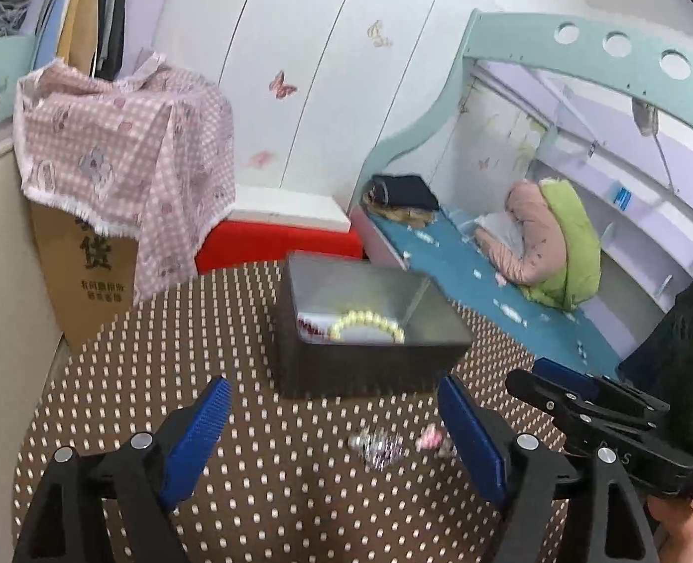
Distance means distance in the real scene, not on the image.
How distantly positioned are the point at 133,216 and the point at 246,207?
63.9cm

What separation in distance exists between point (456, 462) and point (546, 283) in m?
1.356

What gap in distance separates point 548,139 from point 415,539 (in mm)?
2323

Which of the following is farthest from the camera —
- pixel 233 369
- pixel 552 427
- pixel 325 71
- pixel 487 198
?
pixel 487 198

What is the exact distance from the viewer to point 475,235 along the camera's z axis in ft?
5.065

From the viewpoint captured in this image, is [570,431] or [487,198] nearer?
[570,431]

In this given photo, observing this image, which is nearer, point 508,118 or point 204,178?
point 204,178

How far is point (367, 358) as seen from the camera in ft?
0.661

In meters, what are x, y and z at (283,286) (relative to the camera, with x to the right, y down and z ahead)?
(-0.050, 0.004, 0.242)

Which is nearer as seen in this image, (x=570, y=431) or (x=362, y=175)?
(x=570, y=431)

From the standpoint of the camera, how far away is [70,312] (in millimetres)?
678

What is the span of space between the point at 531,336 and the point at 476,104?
4.159ft

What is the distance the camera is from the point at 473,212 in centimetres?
190.5

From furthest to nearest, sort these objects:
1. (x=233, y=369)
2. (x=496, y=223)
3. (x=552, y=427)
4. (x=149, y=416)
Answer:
(x=496, y=223) > (x=552, y=427) > (x=233, y=369) > (x=149, y=416)

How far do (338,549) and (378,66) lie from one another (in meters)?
1.585

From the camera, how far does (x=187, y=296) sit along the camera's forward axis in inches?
10.38

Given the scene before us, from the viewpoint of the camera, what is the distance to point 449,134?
1.510 m

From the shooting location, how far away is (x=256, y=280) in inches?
12.49

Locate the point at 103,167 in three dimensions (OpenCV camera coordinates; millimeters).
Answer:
(-520, -258, 478)

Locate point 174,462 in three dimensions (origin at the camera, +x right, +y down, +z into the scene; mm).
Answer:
(-44, 46, 60)

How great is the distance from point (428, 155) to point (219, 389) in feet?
5.620

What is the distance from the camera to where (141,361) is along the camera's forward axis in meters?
0.193

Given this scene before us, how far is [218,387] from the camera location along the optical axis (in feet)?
0.326
